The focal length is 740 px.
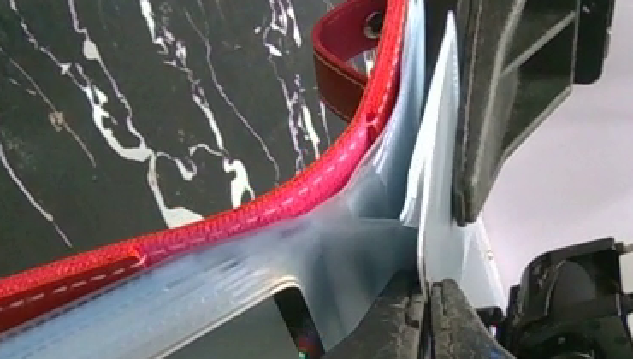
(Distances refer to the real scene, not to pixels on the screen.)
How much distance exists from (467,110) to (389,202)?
40mm

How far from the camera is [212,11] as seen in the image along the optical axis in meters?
0.340

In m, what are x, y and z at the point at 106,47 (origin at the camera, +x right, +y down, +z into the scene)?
(-0.071, -0.045, 0.271)

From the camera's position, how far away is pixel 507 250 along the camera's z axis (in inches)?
29.24

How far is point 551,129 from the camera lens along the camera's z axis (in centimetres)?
66.2

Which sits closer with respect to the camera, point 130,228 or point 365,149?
point 365,149

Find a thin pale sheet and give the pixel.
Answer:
(431,170)

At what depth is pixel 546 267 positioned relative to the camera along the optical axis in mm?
423

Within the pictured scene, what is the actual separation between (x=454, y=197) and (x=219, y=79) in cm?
18.4

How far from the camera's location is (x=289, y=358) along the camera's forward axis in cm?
13.5

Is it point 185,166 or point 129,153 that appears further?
point 185,166

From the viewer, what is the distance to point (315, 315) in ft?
0.442

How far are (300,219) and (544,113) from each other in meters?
0.108

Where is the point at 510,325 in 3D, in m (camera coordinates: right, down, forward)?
(0.113, 0.085, 0.418)

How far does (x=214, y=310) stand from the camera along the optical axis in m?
0.124

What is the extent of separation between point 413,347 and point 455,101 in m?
0.078

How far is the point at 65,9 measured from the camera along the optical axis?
0.839 feet

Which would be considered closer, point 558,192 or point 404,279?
point 404,279
